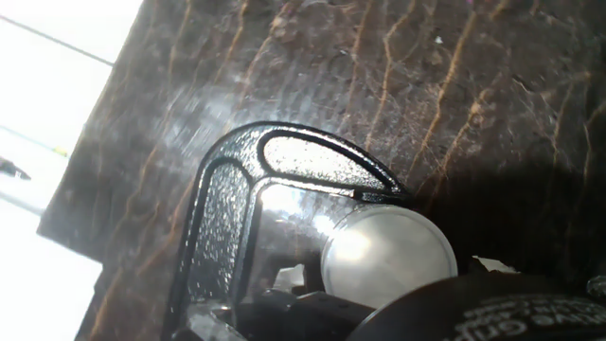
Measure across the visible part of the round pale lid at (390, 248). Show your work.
True span ≈ 6.4 cm
Endpoints: (322, 277), (439, 229)
Span in the image = √((439 − 322)² + (277 − 229)²) = 126 px
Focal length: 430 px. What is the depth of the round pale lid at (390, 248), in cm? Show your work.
Depth = focal length × true span / span in the image = 430 × 6.4 / 126 = 21.8 cm
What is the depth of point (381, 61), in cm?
29.3
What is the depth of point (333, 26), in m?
0.294
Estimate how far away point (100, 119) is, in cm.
29.6
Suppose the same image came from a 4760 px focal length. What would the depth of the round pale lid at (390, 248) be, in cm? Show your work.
Depth = focal length × true span / span in the image = 4760 × 6.4 / 126 = 241.8 cm
